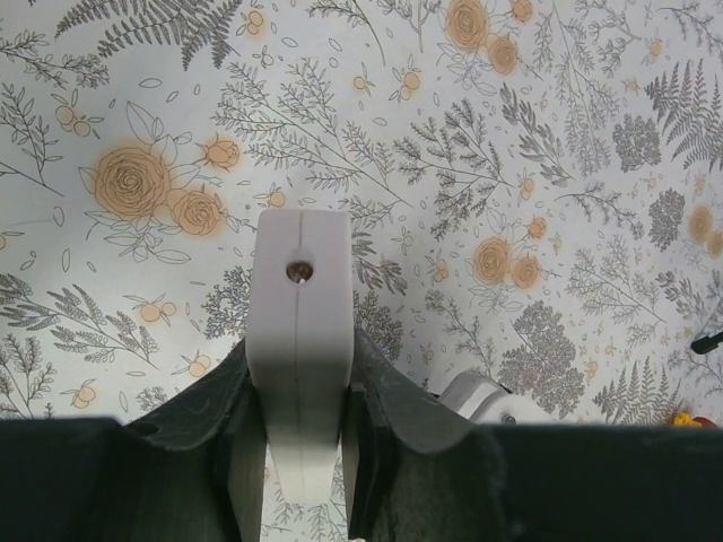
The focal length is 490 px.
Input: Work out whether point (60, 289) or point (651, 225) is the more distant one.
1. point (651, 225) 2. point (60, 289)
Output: 1
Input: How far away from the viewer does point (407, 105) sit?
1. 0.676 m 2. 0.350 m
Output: 2
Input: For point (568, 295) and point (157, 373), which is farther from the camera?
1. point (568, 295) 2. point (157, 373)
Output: 1
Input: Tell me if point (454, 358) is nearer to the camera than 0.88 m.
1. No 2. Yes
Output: 2
